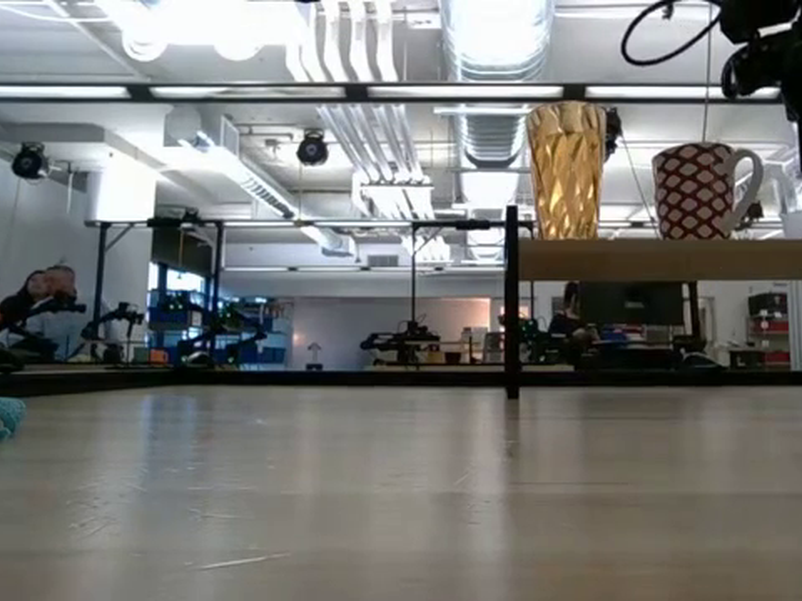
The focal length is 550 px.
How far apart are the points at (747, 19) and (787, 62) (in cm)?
13.8
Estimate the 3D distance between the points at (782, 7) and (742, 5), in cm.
3.8
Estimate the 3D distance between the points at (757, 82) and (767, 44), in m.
0.048
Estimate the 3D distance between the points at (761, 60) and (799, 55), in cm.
6.8
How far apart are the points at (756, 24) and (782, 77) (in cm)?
12.3
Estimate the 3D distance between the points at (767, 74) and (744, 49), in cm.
3.9
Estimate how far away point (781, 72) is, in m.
0.487
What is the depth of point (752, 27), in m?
0.586
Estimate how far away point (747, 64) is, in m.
0.538
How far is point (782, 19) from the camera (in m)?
0.572
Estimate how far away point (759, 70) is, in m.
0.549
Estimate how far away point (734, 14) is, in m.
0.582
